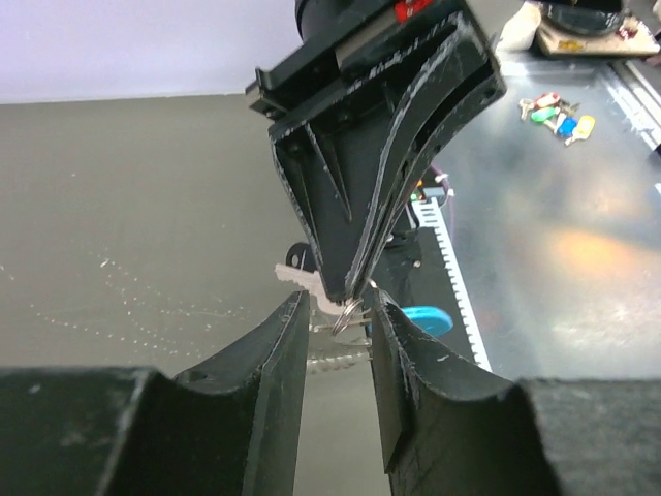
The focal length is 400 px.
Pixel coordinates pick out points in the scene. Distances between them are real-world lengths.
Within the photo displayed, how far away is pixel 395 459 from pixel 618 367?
484mm

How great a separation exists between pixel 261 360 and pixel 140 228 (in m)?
0.512

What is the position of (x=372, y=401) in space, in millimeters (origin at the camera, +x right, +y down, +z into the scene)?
(38, 161, 423)

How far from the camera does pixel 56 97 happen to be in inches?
26.54

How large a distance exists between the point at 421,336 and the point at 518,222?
1.683 feet

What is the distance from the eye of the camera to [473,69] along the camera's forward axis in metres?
0.155

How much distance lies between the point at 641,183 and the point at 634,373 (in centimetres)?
31.3

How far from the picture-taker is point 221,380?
70mm

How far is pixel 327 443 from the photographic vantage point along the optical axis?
0.399 metres

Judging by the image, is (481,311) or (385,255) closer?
(481,311)

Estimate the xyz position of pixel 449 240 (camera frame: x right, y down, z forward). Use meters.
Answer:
(0.151, -0.011, 0.534)

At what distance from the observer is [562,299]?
0.492 meters

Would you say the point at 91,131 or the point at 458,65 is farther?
the point at 91,131

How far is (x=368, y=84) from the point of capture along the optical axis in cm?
16.3

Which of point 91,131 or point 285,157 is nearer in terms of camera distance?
point 285,157

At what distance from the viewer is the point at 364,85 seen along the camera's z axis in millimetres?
163

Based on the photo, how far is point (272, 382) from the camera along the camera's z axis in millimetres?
73

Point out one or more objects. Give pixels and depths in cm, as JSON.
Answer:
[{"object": "keys", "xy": [297, 277], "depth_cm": 20.9}]
